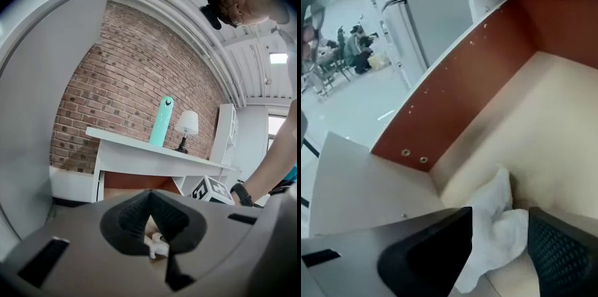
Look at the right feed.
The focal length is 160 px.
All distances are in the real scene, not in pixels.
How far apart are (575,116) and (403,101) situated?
19.3 cm

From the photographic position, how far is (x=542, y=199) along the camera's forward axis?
0.440 feet

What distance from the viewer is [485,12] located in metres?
0.149

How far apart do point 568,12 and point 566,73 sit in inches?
3.03

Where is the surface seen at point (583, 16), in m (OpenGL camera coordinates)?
(0.126, 0.136, -0.088)

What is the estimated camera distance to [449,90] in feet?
0.609

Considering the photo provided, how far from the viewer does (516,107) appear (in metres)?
0.184

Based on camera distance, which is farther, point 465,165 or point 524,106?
point 465,165

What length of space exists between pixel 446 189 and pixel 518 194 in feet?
0.317

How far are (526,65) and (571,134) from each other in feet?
0.424

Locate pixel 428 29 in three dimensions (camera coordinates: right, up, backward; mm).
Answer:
(-87, 359, -431)

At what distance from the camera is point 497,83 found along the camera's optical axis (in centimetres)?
20.2

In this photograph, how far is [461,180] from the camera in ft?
0.670

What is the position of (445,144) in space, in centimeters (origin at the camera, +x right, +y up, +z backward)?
(-0.6, 0.6, -22.8)

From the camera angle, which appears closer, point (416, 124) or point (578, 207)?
point (578, 207)

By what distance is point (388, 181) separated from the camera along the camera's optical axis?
0.184m

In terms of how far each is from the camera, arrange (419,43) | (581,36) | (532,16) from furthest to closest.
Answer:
1. (419,43)
2. (532,16)
3. (581,36)

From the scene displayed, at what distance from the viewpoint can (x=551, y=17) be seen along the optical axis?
123mm

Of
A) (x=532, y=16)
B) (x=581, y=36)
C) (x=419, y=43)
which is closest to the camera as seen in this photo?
(x=581, y=36)

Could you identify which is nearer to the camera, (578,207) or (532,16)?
(578,207)

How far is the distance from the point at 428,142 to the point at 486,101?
9.6 cm

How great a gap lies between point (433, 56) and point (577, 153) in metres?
0.514

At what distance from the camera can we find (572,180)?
4.73 inches
